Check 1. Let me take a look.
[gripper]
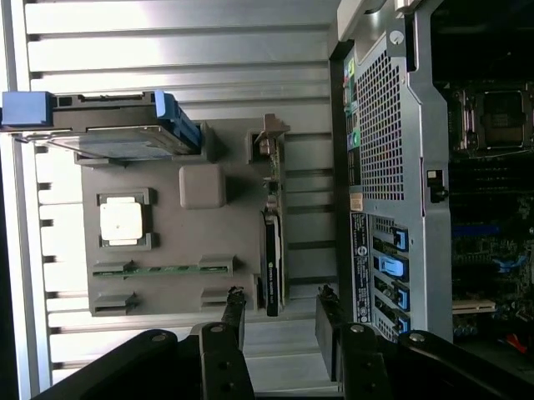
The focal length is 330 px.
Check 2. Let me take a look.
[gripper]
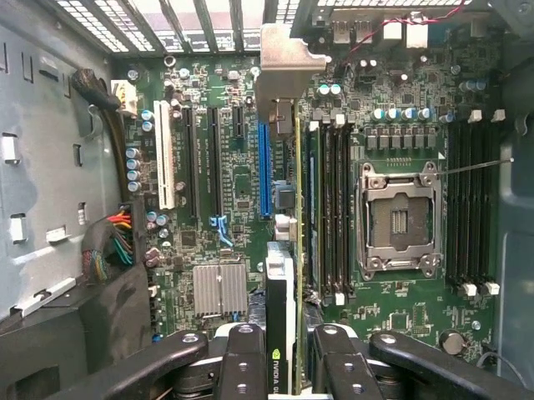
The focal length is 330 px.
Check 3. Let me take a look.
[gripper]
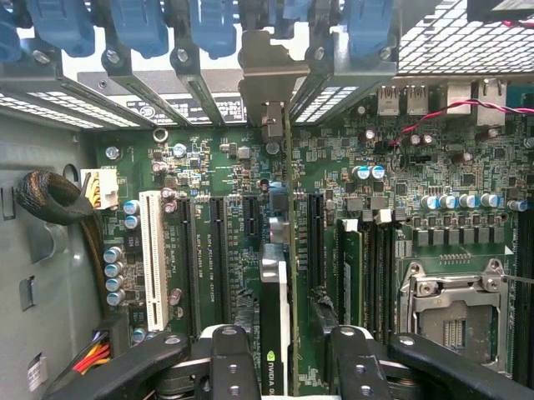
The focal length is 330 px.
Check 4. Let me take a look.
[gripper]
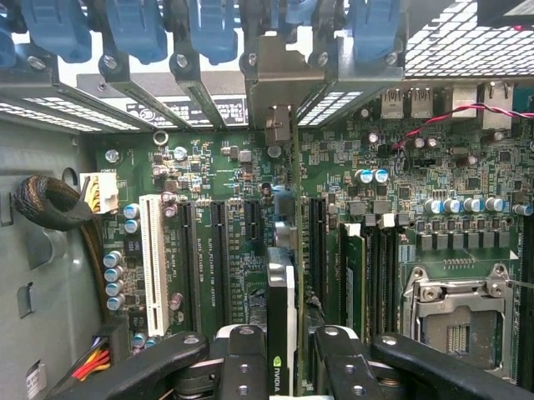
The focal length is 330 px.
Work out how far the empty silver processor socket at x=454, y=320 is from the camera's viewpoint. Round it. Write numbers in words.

Twenty-two centimetres.

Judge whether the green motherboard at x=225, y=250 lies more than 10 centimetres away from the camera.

Yep.

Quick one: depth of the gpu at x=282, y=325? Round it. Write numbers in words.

Fourteen centimetres.

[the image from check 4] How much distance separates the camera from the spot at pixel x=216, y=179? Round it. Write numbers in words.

Twenty-one centimetres.

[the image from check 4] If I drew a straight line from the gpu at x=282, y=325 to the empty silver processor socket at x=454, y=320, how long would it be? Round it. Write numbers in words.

Fifteen centimetres.

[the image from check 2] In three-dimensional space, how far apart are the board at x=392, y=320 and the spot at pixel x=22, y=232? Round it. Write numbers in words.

Twenty-nine centimetres.

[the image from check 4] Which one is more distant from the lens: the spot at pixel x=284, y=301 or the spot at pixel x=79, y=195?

The spot at pixel x=79, y=195.

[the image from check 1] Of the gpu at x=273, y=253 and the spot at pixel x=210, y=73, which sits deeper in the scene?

The spot at pixel x=210, y=73.

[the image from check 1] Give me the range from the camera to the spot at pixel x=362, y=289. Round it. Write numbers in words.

Thirty-five centimetres.

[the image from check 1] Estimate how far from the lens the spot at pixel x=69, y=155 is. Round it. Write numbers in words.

Thirty-five centimetres.

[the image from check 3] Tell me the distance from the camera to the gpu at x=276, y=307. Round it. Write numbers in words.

Fourteen centimetres.

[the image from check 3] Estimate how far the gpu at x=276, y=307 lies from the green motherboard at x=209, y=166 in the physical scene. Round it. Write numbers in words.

Eleven centimetres.

